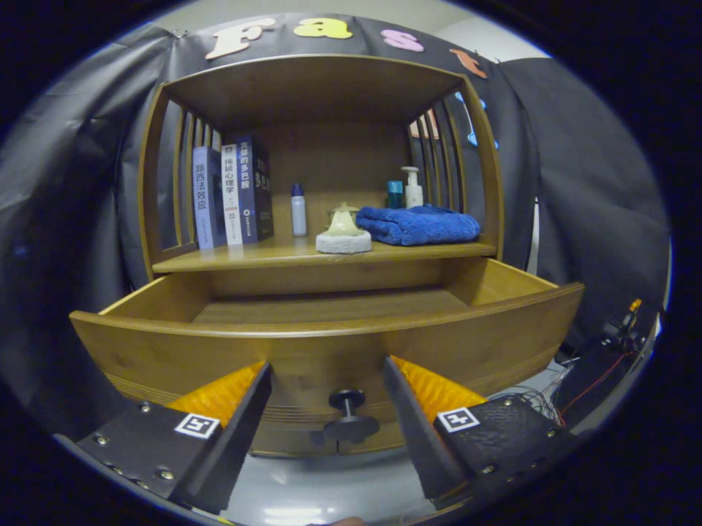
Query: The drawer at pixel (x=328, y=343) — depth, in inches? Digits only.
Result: 5.2
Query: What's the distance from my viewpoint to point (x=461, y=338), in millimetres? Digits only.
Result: 144
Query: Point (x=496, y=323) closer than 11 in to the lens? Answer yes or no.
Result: yes
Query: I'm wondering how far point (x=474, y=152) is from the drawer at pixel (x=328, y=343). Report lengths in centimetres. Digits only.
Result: 90.1
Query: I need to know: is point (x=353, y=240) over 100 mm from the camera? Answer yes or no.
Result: yes
